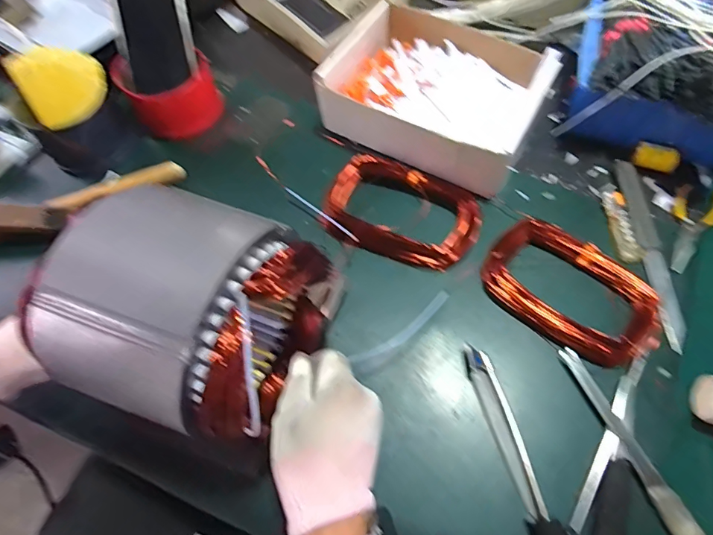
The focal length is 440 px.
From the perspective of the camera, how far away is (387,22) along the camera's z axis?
576 mm

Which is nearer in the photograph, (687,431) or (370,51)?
(687,431)

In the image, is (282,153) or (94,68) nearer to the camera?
(94,68)

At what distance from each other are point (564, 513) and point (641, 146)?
16.80 inches

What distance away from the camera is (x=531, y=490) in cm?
37.0

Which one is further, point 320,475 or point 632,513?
point 632,513

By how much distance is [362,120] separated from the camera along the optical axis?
0.524 metres

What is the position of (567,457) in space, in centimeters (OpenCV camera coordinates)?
(19.5, 17.5, 38.5)

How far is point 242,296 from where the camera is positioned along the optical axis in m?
0.274

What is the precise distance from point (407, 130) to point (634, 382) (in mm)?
357

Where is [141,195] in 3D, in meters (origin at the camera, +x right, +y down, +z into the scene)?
(-0.137, -0.047, 0.299)

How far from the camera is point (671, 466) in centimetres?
37.7

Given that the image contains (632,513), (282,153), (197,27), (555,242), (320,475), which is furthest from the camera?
(197,27)

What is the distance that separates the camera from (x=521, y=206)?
1.659 ft

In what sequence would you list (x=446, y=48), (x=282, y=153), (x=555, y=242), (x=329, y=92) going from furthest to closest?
(x=282, y=153) → (x=446, y=48) → (x=329, y=92) → (x=555, y=242)

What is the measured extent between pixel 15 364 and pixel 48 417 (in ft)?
0.312

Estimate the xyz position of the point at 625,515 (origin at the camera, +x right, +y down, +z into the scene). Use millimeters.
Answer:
(229, 212, 349)

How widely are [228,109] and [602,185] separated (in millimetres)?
493

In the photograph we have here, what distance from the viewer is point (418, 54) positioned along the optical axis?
0.555m

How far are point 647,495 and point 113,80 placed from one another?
695 mm

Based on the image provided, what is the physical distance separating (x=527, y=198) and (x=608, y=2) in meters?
0.273

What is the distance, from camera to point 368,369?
1.417ft

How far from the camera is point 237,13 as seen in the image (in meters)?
0.691
